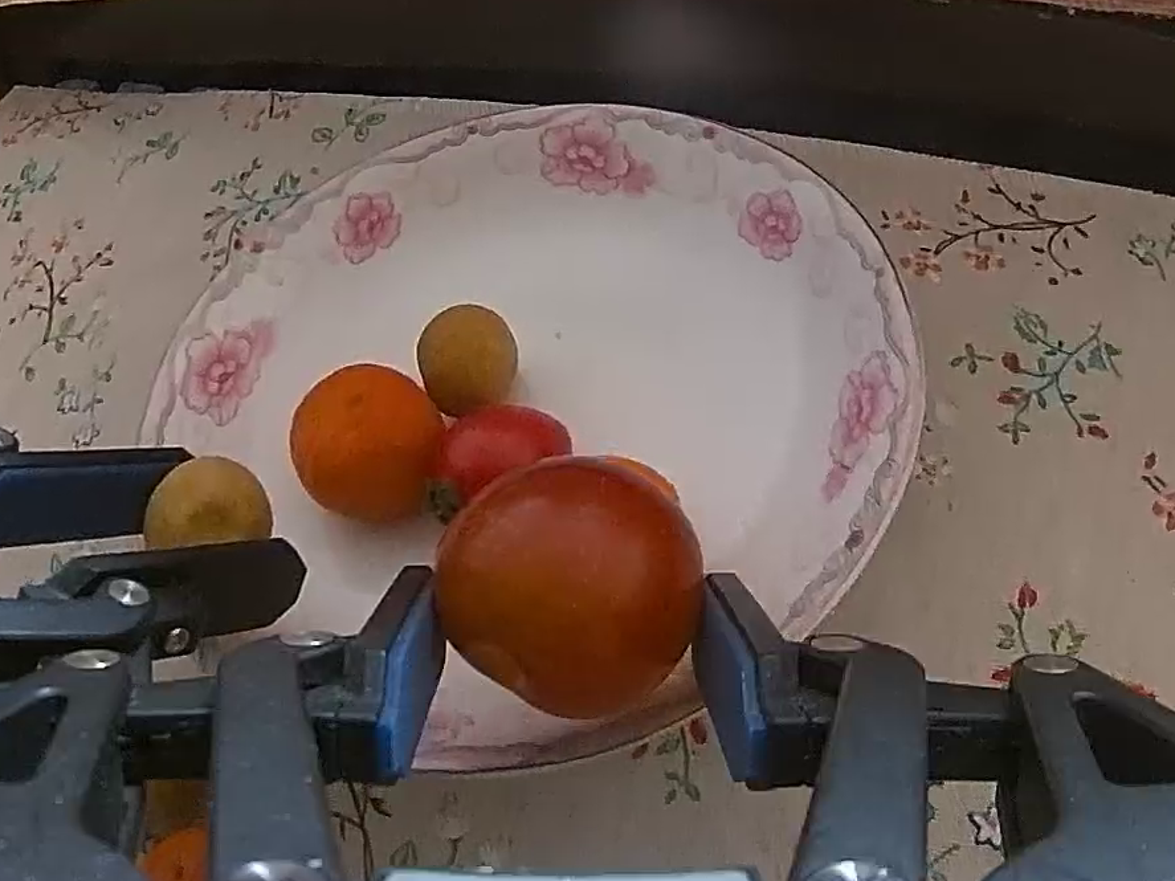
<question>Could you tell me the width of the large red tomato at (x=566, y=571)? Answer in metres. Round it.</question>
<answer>0.04</answer>
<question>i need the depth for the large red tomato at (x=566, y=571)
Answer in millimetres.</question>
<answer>128</answer>
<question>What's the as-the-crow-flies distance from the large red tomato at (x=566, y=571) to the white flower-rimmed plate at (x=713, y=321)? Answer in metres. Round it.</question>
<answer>0.13</answer>
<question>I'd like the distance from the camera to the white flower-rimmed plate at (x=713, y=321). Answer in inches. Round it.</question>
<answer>10</answer>
